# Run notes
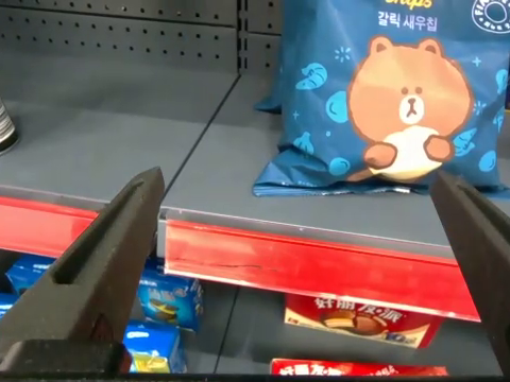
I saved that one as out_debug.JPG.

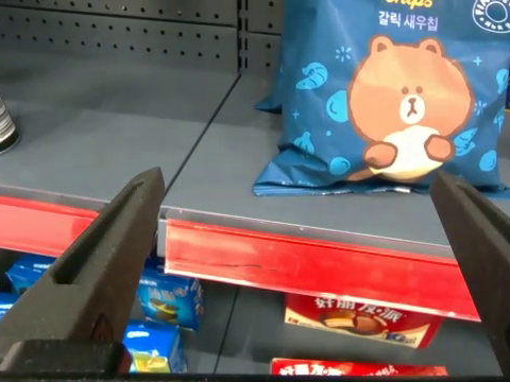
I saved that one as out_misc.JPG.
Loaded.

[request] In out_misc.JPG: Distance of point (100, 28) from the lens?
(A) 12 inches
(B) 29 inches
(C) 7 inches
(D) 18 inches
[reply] (D)
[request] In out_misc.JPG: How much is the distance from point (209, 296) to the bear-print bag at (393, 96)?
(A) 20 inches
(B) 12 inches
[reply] (A)
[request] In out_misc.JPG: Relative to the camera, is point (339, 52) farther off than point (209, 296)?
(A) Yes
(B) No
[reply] (B)
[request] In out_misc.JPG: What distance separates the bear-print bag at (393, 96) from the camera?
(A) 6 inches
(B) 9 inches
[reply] (B)
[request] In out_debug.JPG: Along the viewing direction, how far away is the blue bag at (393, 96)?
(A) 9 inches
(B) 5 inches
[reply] (A)
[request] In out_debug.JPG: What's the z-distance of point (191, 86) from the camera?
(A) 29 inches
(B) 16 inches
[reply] (B)
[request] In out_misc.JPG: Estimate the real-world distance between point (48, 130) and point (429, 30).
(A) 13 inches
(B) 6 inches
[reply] (A)
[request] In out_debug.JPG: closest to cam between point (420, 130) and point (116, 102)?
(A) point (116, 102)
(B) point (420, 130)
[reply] (B)
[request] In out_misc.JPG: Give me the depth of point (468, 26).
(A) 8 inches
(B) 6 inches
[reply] (A)
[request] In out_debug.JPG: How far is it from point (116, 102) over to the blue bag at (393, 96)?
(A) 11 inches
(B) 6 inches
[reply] (A)
